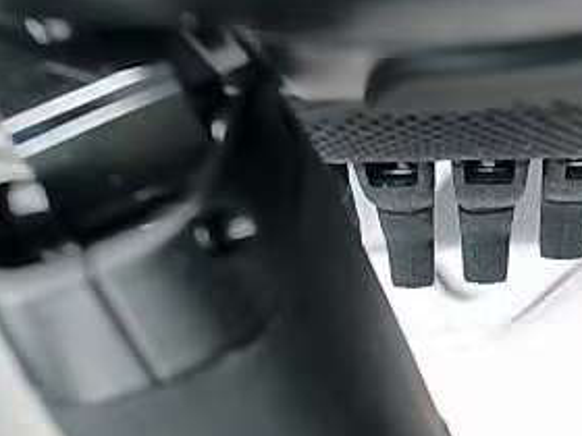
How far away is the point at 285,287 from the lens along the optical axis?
5.9 cm

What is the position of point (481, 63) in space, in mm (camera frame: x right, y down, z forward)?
(18, -14, 59)

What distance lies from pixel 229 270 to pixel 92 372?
1.4 cm

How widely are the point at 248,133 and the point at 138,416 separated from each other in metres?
0.03

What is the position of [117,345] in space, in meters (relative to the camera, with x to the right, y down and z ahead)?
(-0.014, 0.010, 0.053)

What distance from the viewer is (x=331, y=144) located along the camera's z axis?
0.09m

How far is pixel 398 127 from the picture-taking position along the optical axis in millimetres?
81

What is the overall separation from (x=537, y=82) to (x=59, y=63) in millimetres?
42

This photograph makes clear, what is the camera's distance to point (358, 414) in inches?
2.60

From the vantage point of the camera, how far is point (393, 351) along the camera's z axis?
0.07 metres

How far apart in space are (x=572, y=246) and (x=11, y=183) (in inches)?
5.51

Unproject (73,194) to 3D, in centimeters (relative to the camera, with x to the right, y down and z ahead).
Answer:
(-1.7, -0.2, 5.7)

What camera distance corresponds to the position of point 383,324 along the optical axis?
0.07m

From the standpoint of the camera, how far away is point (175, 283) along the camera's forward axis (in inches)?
2.09

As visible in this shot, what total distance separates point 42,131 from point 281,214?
2.0 centimetres

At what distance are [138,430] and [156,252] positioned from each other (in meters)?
0.02

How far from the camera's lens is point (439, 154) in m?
0.09

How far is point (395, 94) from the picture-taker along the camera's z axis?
0.07m
